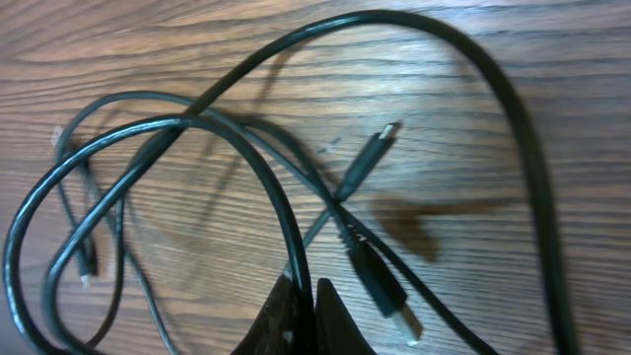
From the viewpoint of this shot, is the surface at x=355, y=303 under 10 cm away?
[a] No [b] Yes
a
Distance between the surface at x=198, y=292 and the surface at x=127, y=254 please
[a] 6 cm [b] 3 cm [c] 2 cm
a
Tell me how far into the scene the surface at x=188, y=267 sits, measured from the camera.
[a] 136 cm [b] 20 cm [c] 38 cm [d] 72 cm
b
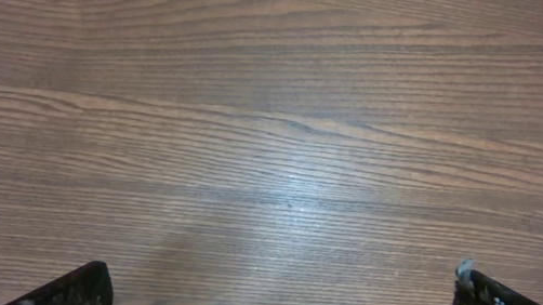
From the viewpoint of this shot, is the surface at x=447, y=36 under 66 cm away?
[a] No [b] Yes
b
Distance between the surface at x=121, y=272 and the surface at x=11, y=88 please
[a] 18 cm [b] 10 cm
a
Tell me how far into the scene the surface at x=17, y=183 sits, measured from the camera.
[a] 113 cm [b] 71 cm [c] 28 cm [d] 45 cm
c
